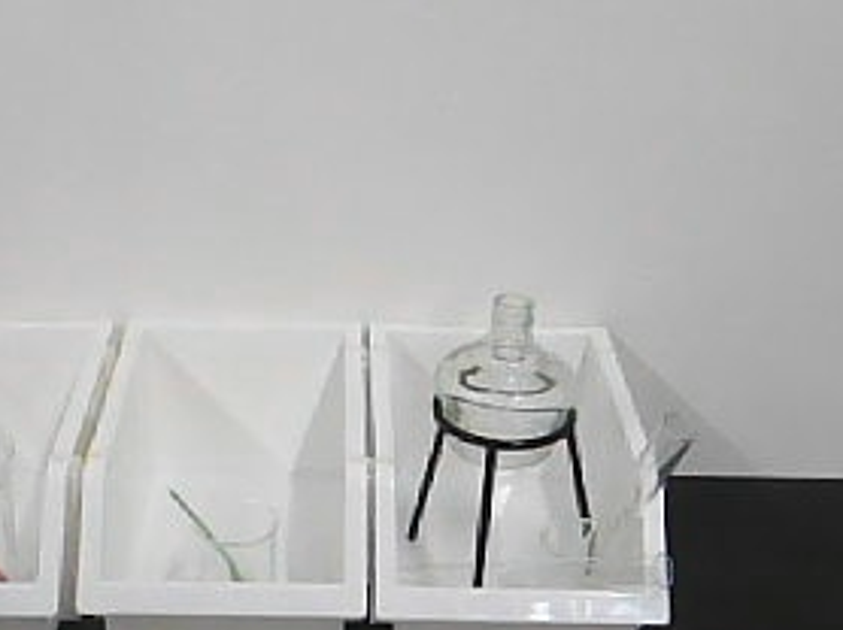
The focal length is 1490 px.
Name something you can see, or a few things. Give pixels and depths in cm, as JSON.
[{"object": "black tripod stand", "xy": [423, 495], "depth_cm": 98.5}, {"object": "small beaker in middle bin", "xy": [216, 552], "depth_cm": 89.9}]
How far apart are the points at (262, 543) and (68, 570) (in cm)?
15.8
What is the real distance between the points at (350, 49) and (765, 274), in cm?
30.1
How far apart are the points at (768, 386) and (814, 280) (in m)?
0.077
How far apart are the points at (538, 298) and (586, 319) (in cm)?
3.5
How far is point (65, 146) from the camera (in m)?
0.924
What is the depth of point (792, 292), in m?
0.957
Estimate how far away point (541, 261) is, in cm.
94.7
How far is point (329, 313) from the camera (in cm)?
96.8
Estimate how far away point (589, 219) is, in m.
0.936
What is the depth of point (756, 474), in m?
1.004
